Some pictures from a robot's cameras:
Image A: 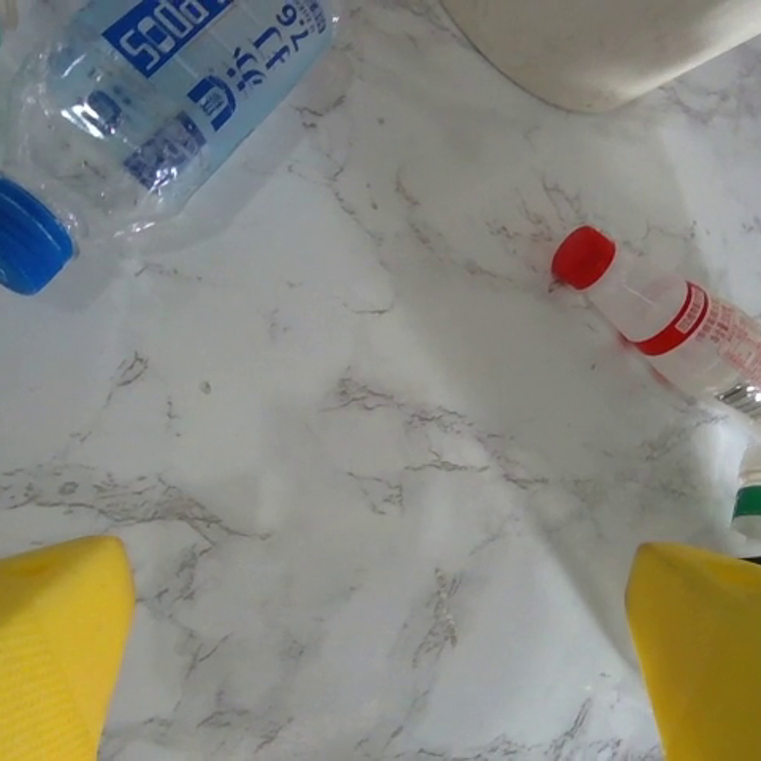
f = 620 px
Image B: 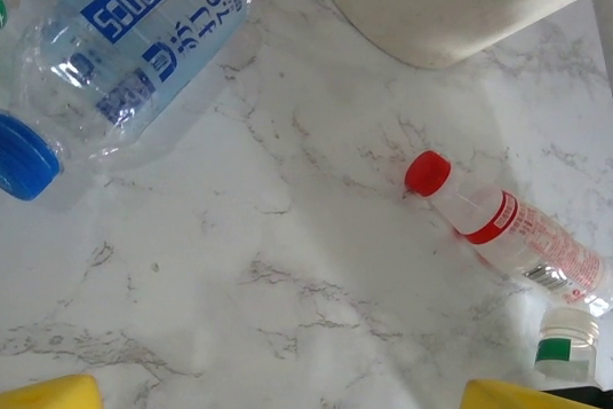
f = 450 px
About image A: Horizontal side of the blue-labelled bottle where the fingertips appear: right
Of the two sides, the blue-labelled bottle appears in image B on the left.
